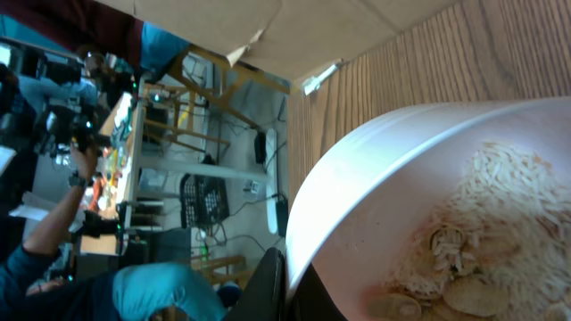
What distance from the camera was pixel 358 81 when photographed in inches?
13.01

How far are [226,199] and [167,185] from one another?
86.4 centimetres

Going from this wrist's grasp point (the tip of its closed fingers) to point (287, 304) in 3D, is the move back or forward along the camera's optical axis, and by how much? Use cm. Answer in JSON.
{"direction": "back", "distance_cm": 2.7}

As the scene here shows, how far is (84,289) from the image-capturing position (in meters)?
1.084

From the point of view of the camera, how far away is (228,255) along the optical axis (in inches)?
82.68

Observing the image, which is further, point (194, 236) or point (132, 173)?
point (194, 236)

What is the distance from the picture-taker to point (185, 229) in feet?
8.245

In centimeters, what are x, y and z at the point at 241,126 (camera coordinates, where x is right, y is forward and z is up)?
(-34.4, 221.5, 26.7)

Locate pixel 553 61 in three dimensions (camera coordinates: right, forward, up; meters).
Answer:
(0.185, 0.199, 0.069)

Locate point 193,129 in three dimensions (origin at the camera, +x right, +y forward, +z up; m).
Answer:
(-0.840, 2.609, 0.284)

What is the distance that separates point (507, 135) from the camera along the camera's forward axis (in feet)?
0.333

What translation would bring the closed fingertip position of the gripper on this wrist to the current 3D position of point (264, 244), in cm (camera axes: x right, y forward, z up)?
(-13.5, 170.4, -48.5)

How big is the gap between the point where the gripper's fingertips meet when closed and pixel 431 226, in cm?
6.8

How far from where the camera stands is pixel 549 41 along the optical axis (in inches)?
7.96

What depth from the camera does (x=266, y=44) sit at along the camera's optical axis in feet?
1.009

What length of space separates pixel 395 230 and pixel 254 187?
6.143 feet

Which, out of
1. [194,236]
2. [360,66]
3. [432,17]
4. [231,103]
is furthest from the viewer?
[194,236]

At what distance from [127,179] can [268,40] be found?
1.065 metres

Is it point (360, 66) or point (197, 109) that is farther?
point (197, 109)

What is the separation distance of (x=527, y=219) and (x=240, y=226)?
6.633 feet

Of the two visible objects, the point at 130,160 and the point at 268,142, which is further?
the point at 268,142

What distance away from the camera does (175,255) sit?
2.442 metres

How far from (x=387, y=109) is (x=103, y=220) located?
1217 millimetres

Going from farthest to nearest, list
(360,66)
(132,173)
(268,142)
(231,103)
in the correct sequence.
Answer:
(231,103)
(268,142)
(132,173)
(360,66)

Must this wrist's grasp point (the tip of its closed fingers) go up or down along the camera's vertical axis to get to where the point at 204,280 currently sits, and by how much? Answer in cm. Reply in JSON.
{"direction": "down", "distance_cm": 43.3}

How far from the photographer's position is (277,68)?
35.4 cm

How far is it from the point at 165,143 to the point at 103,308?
1.839 metres
